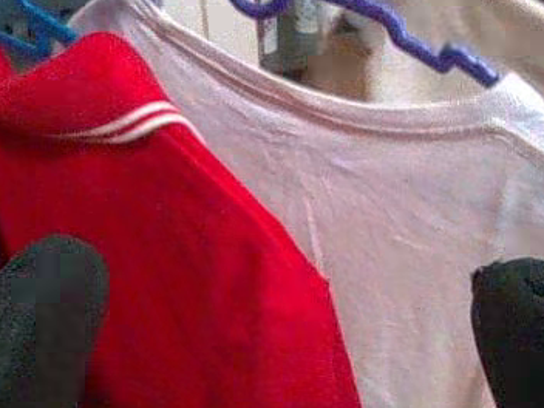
Input: Please tell me whether the spot at pixel [286, 397] or the spot at pixel [376, 401] is farther from the camera.
Output: The spot at pixel [376, 401].
Input: The spot at pixel [365, 294] is how far from the camera in millimeters?
Output: 315 mm.
Input: Estimate how far from the lens the spot at pixel [261, 308] is. [millimeters]
Output: 217 mm.
Input: How far from the camera would you say the spot at pixel [19, 95] is in millimeters?
Output: 236 mm.
